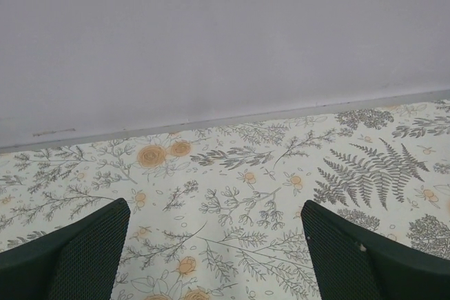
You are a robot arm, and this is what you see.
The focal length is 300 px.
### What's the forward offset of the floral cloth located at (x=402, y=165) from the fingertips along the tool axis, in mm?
Around 161 mm forward.

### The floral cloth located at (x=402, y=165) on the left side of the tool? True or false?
False.

